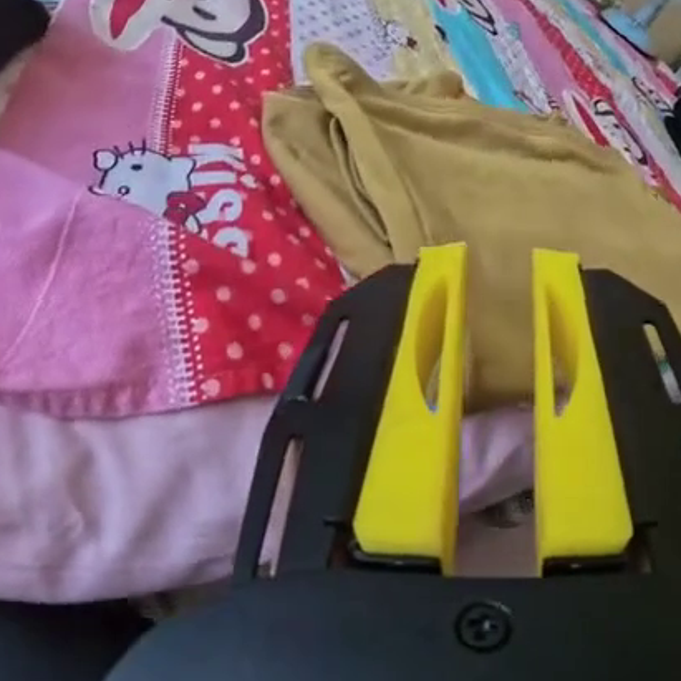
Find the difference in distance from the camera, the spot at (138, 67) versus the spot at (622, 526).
Just about 29.9 cm.
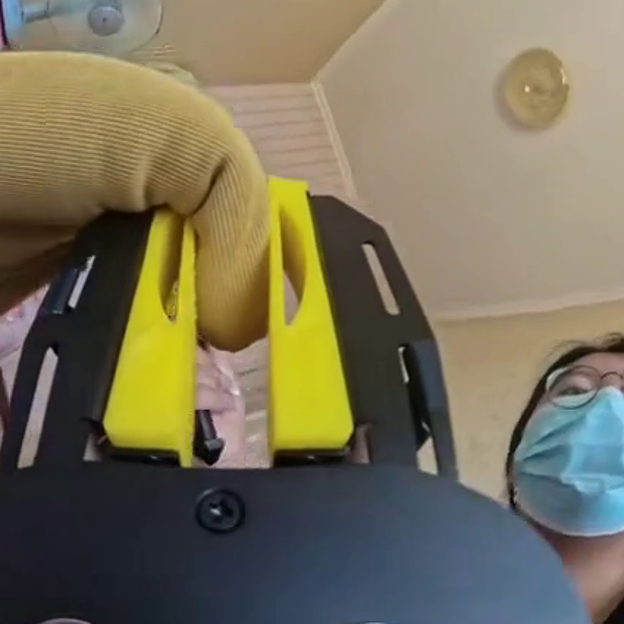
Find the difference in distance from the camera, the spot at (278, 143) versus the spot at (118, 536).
Just about 319.8 cm.
